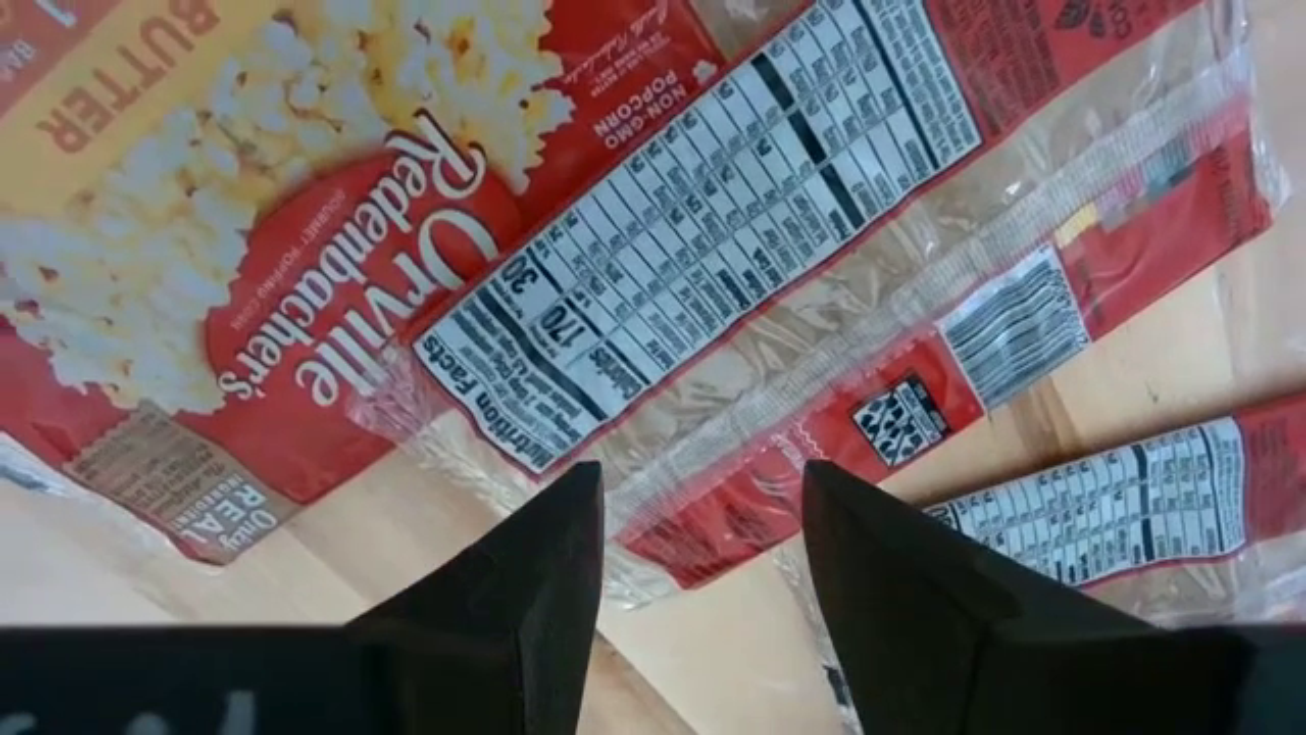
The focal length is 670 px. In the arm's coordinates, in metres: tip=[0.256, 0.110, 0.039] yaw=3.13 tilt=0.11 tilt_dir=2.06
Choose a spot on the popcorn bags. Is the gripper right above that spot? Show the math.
Popcorn bags: at (674, 266)
Where the gripper would land: (691, 388)
Gap right in the image ≈ -0.004 m
Gap up in the image ≈ 0.027 m
Image right, in the arm's axes = (cos(yaw), sin(yaw)) = (cos(3.13), sin(3.13)) = (-1.000, 0.012)
Image up, in the arm's axes = (-sin(yaw), cos(yaw)) = (-0.012, -1.000)
Move = gap right · image right + gap up · image up = -0.004 · (-1.000, 0.012) + 0.027 · (-0.012, -1.000) = (0.004, -0.027) m
Goal = tip + move = (0.256, 0.110) + (0.004, -0.027) = (0.260, 0.083) m
Distance to move = √(0.004² + (-0.027)²) = 0.027 m
Lined up (within 0.02 m)? 0.027 ≥ 0.02, so no
